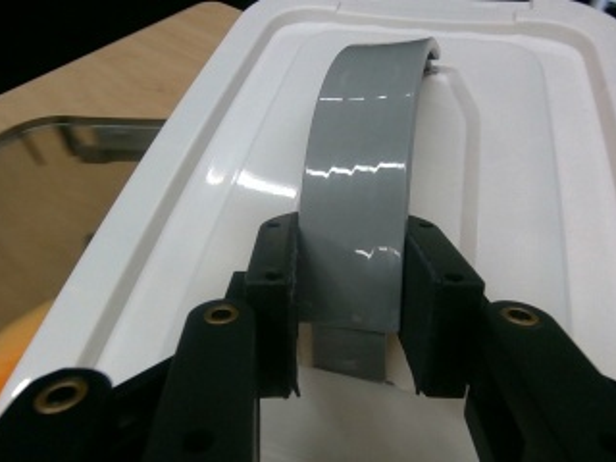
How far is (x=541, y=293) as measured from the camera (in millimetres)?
98

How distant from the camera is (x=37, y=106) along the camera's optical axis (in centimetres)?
46.7

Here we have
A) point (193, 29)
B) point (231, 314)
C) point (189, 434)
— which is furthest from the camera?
point (193, 29)

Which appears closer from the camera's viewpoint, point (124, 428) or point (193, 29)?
point (124, 428)

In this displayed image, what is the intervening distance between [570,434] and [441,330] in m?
0.028

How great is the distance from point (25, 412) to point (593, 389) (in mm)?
73

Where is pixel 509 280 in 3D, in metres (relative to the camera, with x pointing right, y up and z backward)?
(0.048, -0.012, -0.100)

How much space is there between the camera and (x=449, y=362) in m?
0.076

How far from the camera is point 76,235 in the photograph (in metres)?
0.342

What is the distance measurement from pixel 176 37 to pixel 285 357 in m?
0.589

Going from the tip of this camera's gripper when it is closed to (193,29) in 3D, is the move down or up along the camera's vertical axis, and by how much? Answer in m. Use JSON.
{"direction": "up", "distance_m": 0.284}

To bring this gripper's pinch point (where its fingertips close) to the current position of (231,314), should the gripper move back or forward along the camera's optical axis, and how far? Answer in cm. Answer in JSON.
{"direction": "back", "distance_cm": 4.3}

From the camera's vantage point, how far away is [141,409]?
63 mm

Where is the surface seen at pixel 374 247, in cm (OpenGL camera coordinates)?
(1.4, -0.3, -8.7)

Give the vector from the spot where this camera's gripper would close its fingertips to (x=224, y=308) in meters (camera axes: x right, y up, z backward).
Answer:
(-0.022, -0.007, 0.042)

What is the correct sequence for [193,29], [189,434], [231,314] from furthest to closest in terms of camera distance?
[193,29] → [231,314] → [189,434]

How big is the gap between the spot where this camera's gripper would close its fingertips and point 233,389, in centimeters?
6.3

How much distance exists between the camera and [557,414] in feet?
0.165

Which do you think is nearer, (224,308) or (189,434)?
(189,434)

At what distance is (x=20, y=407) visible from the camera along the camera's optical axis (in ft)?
0.177

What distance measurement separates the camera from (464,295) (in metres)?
0.072

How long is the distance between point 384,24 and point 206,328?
0.177 m

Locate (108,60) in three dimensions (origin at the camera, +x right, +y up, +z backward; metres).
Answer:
(-0.253, 0.217, -0.526)

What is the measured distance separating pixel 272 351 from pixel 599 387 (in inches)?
1.93

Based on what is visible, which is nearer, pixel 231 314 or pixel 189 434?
pixel 189 434

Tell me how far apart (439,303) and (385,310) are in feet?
0.057

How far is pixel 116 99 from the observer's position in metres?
0.472
